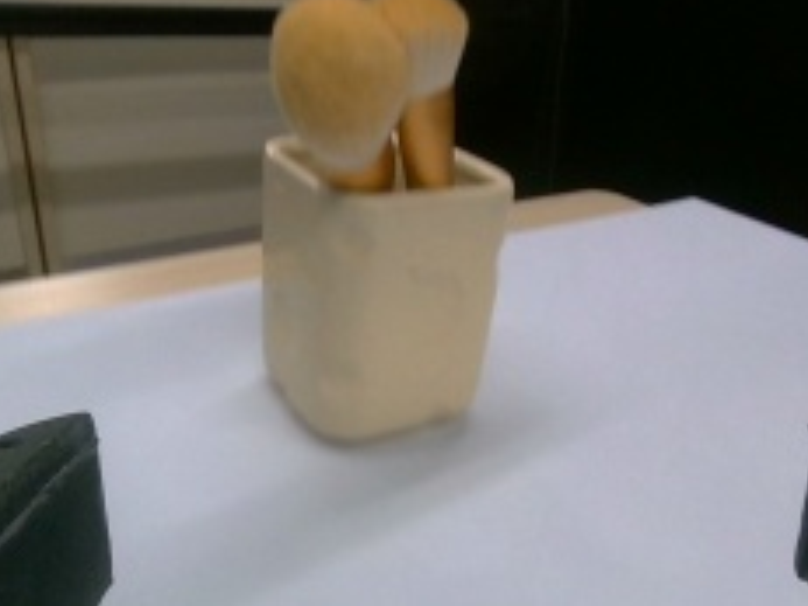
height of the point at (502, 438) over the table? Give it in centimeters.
0.0 cm
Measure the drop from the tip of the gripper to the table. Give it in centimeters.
12.5 cm
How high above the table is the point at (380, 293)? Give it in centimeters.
7.4 cm
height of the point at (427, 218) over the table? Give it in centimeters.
10.1 cm
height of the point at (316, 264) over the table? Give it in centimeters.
8.0 cm
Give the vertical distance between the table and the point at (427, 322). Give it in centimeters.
5.8 cm
